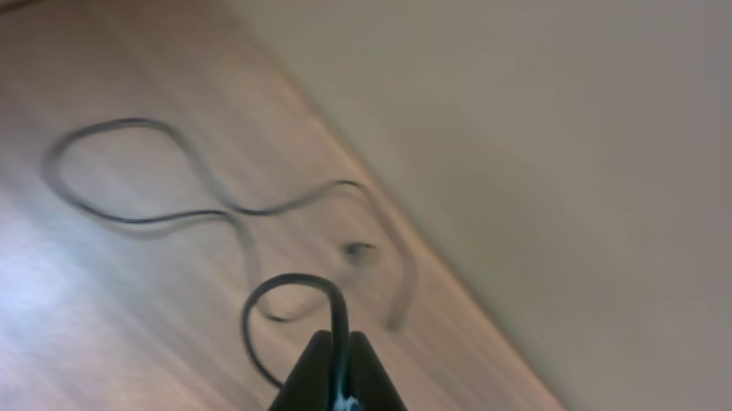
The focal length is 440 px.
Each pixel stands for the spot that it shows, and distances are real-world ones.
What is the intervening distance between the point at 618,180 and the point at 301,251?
276 millimetres

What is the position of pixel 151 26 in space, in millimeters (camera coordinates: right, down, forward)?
(-214, -179, 426)

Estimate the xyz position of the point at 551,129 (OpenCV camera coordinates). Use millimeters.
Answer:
(142, -58, 345)

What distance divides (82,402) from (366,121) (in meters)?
0.34

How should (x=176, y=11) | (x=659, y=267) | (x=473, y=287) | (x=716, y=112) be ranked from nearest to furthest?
(x=716, y=112), (x=659, y=267), (x=176, y=11), (x=473, y=287)

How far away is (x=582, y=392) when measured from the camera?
51.6cm

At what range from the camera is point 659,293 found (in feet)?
1.23

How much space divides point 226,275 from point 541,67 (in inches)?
12.07

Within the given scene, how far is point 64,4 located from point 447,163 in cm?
38.9

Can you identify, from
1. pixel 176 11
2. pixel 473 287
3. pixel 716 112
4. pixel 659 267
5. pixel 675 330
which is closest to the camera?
pixel 716 112

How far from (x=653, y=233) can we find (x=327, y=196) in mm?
287

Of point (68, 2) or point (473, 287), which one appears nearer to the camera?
point (68, 2)

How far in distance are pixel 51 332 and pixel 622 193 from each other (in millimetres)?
442

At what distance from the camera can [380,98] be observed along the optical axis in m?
0.43

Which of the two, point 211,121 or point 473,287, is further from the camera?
point 473,287

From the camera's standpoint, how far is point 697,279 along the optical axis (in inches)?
13.67

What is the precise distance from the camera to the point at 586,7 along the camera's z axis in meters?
0.28

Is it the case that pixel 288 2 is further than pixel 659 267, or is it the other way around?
pixel 288 2

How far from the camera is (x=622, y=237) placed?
1.197 ft

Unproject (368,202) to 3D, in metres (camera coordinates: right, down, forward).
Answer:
(0.002, -0.004, 0.486)

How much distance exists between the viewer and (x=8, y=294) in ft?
1.02

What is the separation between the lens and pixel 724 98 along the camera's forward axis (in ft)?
0.88

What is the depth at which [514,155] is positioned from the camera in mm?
378
